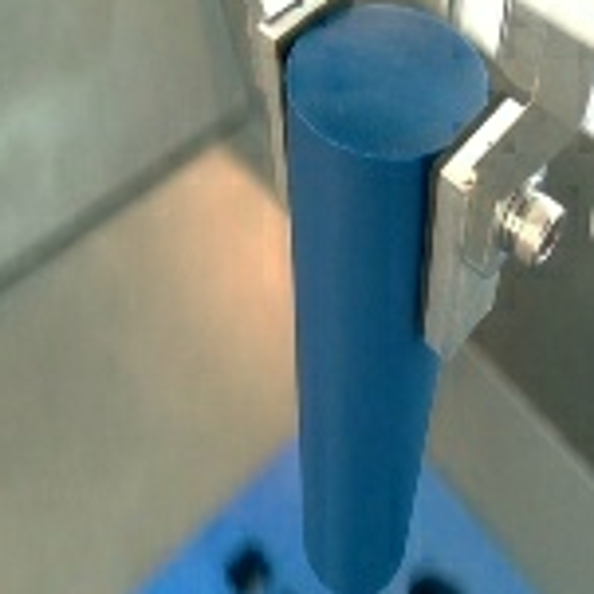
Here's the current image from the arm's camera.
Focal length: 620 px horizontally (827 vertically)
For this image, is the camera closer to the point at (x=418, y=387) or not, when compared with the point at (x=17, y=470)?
yes
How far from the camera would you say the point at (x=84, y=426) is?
Roughly 44.2 cm.
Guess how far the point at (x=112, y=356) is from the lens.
47.1 cm or so.
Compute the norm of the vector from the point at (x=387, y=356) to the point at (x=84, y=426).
Around 35.3 cm, point to point.
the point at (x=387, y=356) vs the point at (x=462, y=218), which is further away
The point at (x=387, y=356) sits farther back.
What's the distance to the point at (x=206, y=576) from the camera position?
Roughly 33.7 cm from the viewpoint.
